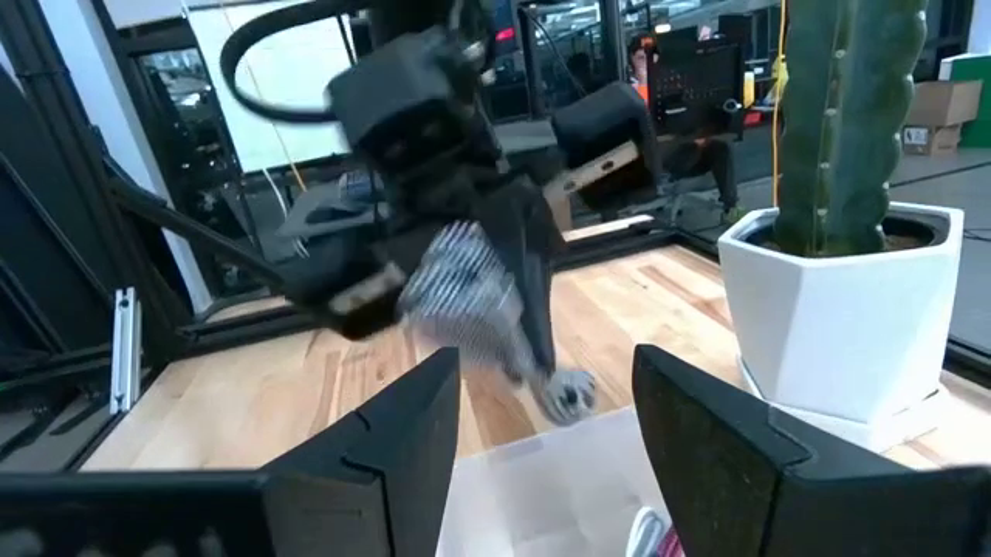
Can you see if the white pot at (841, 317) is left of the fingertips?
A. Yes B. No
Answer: B. No
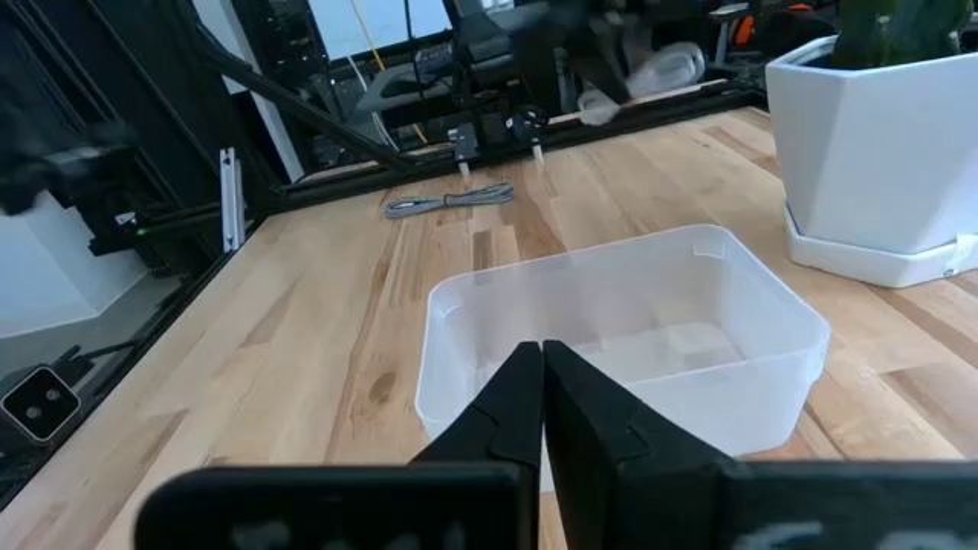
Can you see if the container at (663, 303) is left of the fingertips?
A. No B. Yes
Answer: A. No
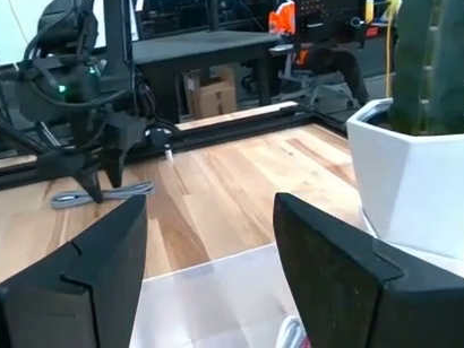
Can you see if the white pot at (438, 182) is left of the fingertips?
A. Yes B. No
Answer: B. No
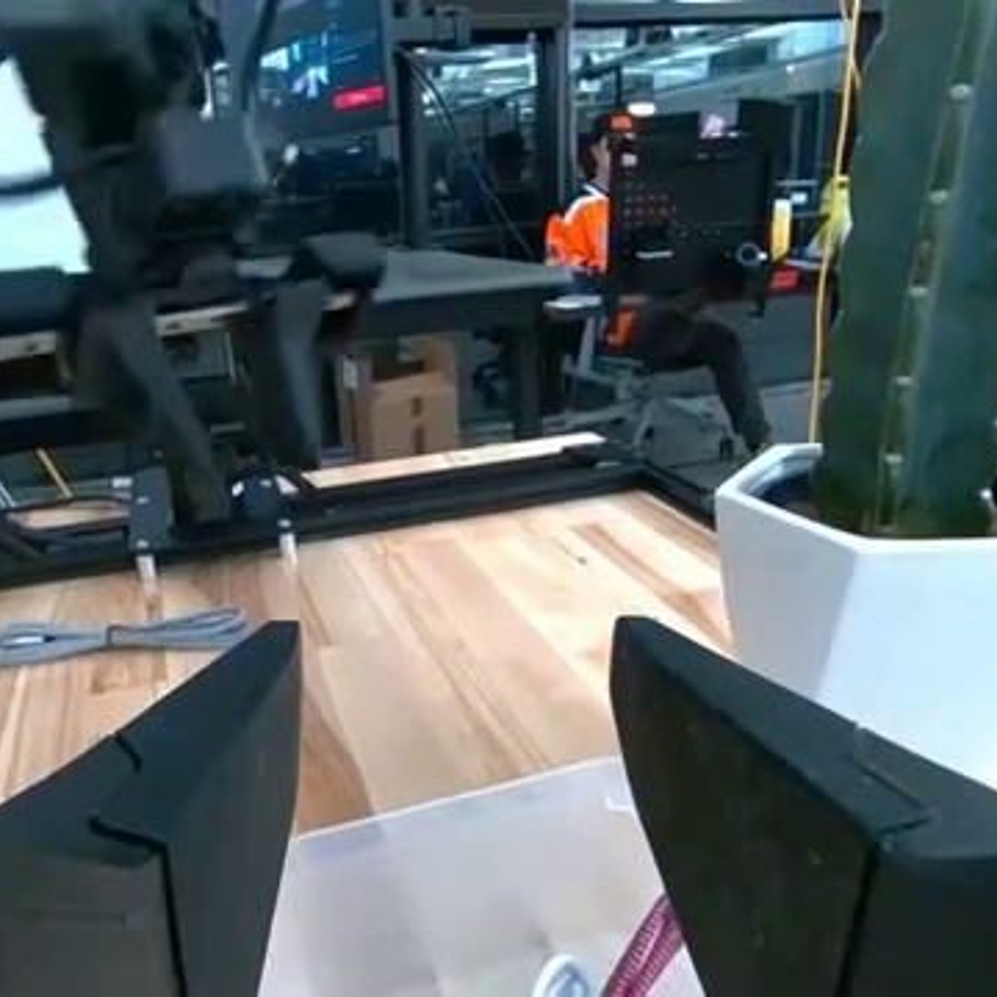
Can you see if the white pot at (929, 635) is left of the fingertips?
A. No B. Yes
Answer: A. No
